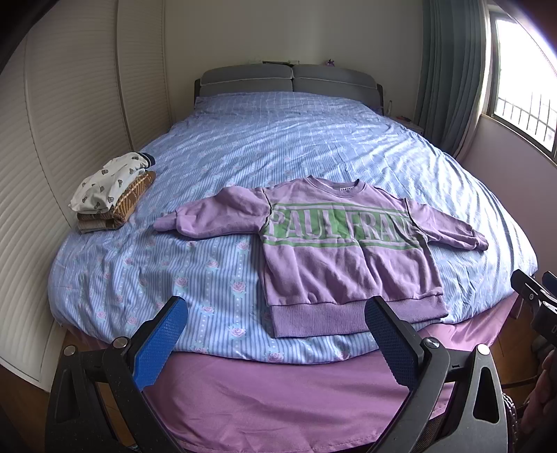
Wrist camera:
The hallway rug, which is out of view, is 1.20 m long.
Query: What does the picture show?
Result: A bedroom with a long-sleeved top spread out on a bed, seen from above a gripper's two dark fingers with blue inner pads.
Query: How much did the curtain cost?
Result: I can't tell the curtain's price from the photo.
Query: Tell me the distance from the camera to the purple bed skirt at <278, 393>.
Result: I'd say 23.0 cm.
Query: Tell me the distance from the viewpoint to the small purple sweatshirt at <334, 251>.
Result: The depth is 40.1 cm.
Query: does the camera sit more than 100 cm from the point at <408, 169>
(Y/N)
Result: N.
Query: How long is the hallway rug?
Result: The hallway rug is 1.20 m long.
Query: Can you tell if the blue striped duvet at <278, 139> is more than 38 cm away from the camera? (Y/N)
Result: Y.
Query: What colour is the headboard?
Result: Dark grey
